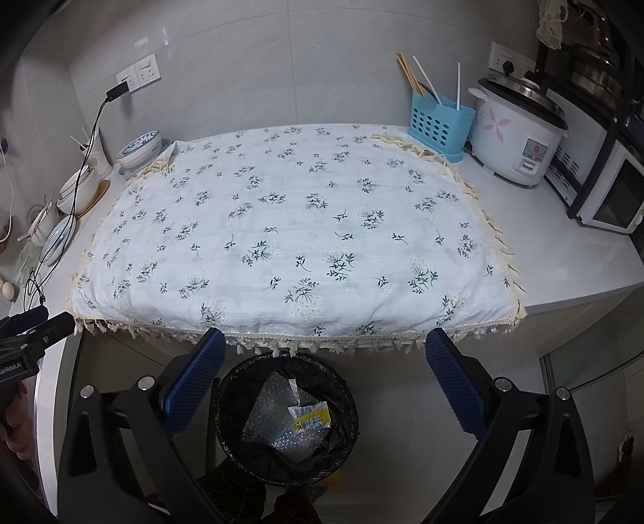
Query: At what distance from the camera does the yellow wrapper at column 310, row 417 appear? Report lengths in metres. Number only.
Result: 0.518
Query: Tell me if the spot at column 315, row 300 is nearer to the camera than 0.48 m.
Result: yes
